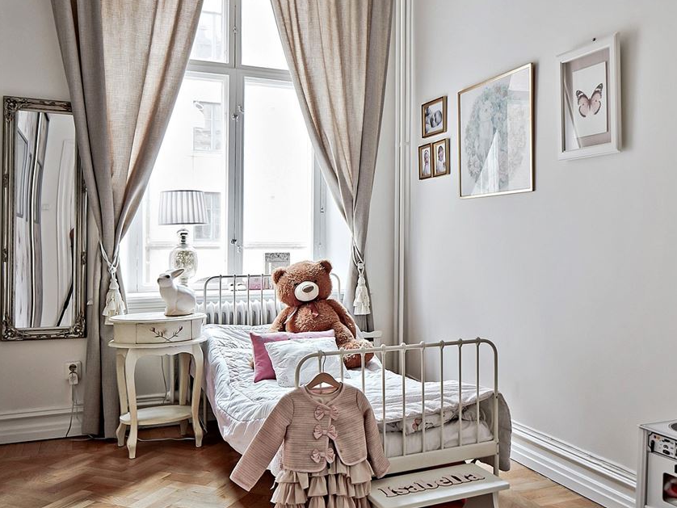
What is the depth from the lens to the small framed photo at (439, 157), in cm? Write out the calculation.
Edge pixels: (440, 139), (442, 176)
Real size across the view ≈ 23.7 cm
Size in the image = √((442 - 440)² + (176 - 139)²) = 37 px
Focal length ≈ 640 px
Distance = focal length · real size / size in the image = 640 · 23.7 / 37 = 409.9 cm
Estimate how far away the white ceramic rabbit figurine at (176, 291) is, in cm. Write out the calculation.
Edge pixels: (171, 270), (182, 315)
Real size across the view ≈ 26.2 cm
Size in the image = √((182 - 171)² + (315 - 270)²) = 46 px
Distance = focal length · real size / size in the image = 640 · 26.2 / 46 = 364.5 cm
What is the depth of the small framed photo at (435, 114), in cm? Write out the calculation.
Edge pixels: (434, 99), (434, 135)
Real size across the view ≈ 24.4 cm
Size in the image = 135 - 99 = 36 px
Distance = focal length · real size / size in the image = 640 · 24.4 / 36 = 433.8 cm
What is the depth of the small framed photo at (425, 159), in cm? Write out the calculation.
Edge pixels: (424, 144), (425, 179)
Real size across the view ≈ 24.1 cm
Size in the image = √((425 - 424)² + (179 - 144)²) = 35 px
Distance = focal length · real size / size in the image = 640 · 24.1 / 35 = 440.7 cm
